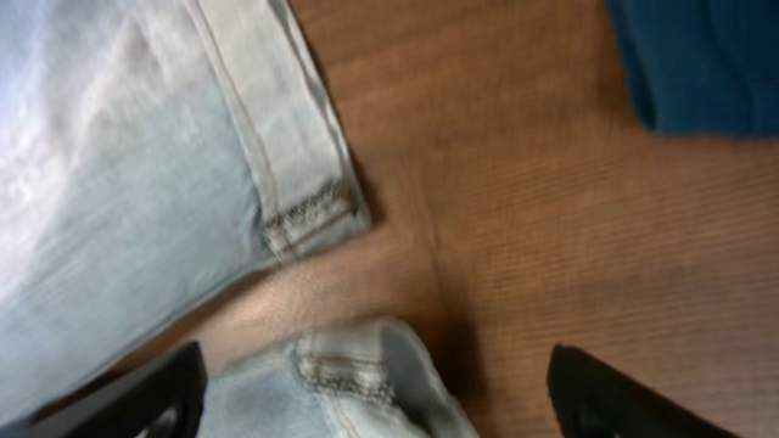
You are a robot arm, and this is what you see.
**Question:** Pushed sideways the short way to the frame's border, which border does the dark blue cloth at (699, 44) hit, right or left?
**Answer:** right

**Question:** To line up the gripper with the denim at (179, 186), which way, right or left, should the gripper be moved in the camera's view?
**Answer:** left

